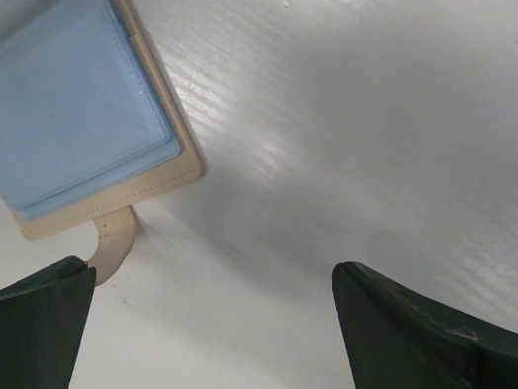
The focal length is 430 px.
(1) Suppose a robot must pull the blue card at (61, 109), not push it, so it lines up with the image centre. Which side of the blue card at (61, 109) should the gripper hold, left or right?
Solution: right
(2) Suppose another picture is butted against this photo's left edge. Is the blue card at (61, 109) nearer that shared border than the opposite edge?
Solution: yes
